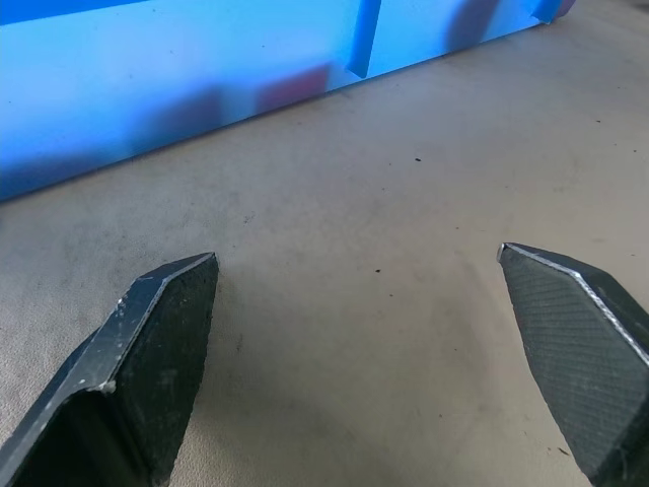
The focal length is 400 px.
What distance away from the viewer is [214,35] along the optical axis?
10.7 centimetres

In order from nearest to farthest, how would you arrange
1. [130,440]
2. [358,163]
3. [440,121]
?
[130,440] → [358,163] → [440,121]

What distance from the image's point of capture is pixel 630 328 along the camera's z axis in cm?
6.0

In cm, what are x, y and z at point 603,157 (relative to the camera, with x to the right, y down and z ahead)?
(10.8, -3.4, 15.3)

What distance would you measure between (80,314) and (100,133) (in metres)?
0.052

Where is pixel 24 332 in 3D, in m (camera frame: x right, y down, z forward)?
(-0.067, 0.019, 0.089)

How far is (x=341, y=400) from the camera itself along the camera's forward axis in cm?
9.1

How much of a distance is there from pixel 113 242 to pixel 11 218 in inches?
1.07

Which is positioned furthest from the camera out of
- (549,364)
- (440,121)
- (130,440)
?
(440,121)

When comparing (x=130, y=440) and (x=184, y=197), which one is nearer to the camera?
(x=130, y=440)

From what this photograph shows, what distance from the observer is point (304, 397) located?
3.55 inches

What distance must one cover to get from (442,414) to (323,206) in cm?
6.5

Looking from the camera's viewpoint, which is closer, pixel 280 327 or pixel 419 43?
pixel 280 327

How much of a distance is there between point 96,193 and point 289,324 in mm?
66

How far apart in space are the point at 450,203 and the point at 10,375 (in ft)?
0.404

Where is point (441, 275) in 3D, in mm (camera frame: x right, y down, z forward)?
(34, 9, 117)

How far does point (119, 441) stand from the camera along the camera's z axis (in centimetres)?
6.0

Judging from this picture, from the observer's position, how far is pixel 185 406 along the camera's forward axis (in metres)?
0.079

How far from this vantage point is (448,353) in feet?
0.342

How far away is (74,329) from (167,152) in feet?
0.197

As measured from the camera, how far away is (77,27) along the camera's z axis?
8.8cm

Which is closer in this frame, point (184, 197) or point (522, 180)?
point (184, 197)

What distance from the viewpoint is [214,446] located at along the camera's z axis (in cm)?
8.2
